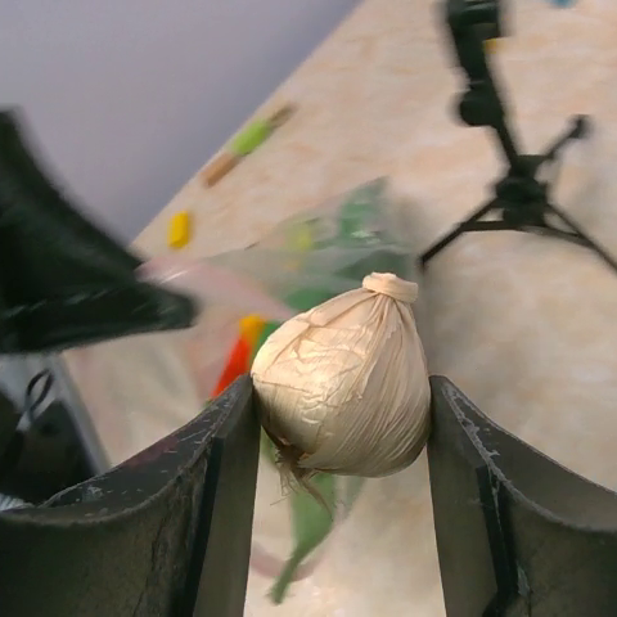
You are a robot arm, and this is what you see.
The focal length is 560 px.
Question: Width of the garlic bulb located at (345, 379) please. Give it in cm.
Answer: roughly 4 cm

